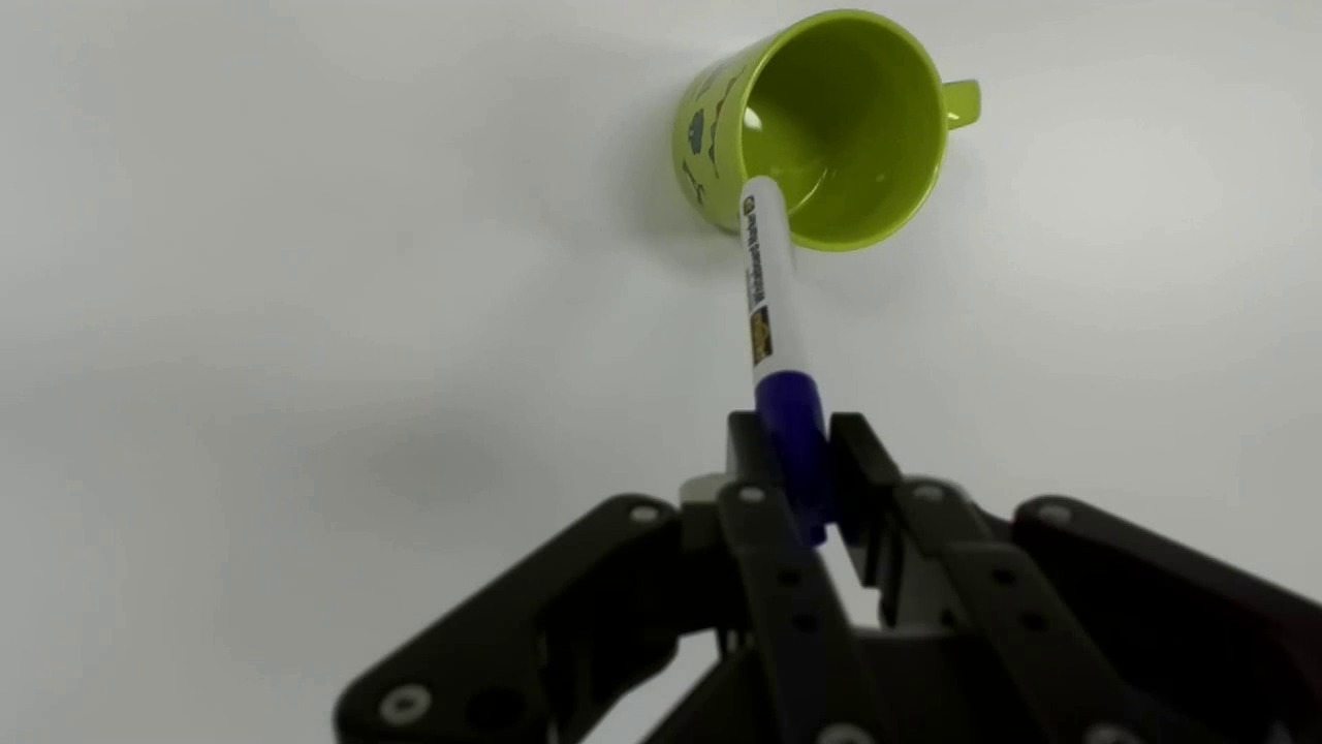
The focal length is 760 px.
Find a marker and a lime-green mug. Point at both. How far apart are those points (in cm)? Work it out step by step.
Marker: at (787, 396), depth: about 17.2 cm
Lime-green mug: at (823, 112), depth: about 34.0 cm
Gap across the image: about 13.0 cm
Depth gap = 34.0 - 17.2 = 16.8 cm
Distance = sqrt(gap across the image^2 + depth gap^2) = sqrt(13.0^2 + 16.8^2) = 21.2 cm
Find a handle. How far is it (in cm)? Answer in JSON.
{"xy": [962, 91], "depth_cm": 30.4}
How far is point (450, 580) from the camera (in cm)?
37.5
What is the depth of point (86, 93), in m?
0.290
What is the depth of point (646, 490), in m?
0.388
